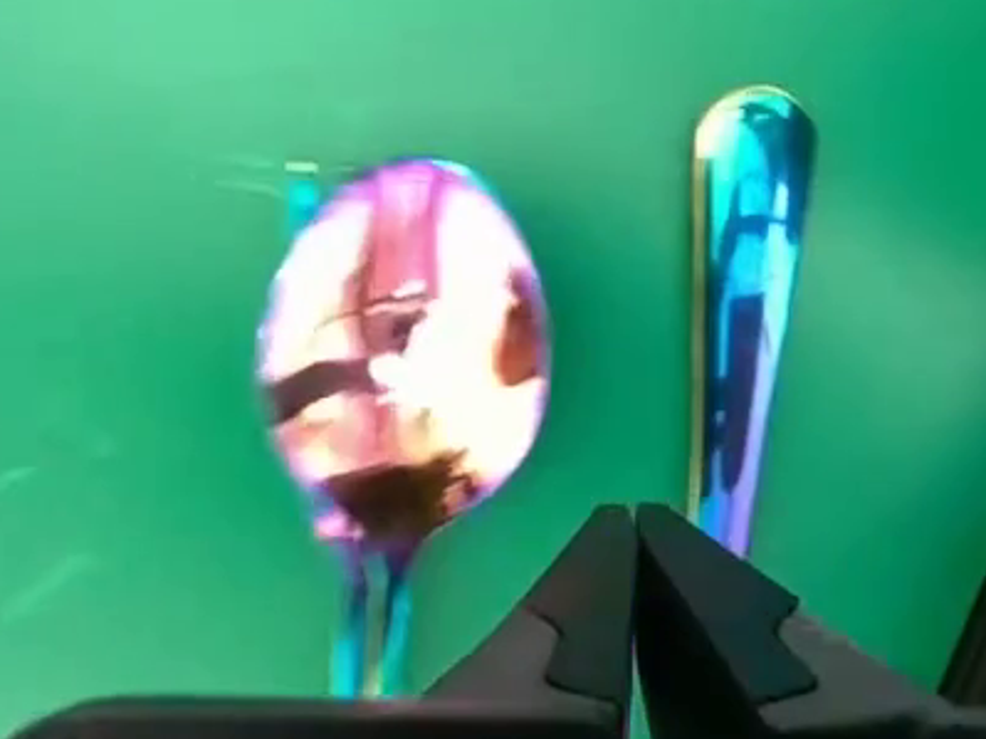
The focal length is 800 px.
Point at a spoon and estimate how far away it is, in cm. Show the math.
Pixel: (401, 376)
Edge pixels: (281, 452), (547, 394)
Size in the image = √((547 - 281)² + (452 - 394)²) = 272 px
Real size ≈ 4.2 cm
Depth = focal length × real size / size in the image = 800 × 4.2 / 272 = 12.4 cm
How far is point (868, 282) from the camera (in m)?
0.143
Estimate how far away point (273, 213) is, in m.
0.133
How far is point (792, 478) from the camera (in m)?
0.150
